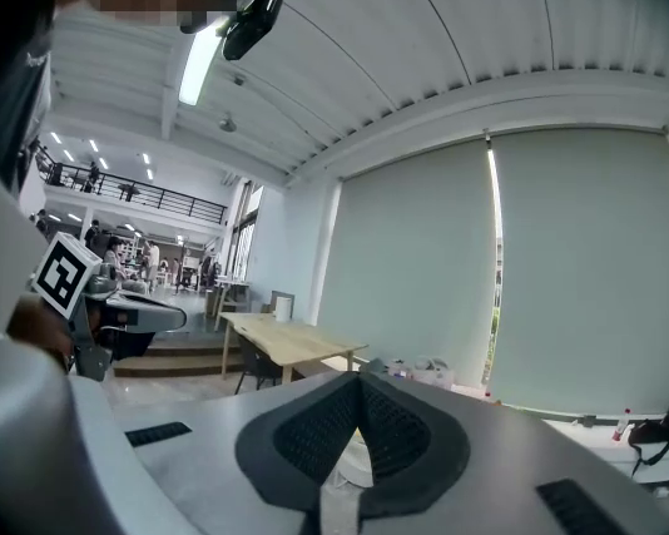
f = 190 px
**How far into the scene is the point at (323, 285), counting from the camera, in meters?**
About 2.321 m from the camera.

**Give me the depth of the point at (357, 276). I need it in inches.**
77.1 in from the camera.

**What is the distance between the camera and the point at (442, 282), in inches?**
The camera is 51.9 in from the point at (442, 282).

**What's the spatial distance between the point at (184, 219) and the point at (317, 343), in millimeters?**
Best guess: 8127 mm.

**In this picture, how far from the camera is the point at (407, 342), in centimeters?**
I'd say 143.6 cm.

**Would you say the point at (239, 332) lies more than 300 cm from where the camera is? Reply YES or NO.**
NO

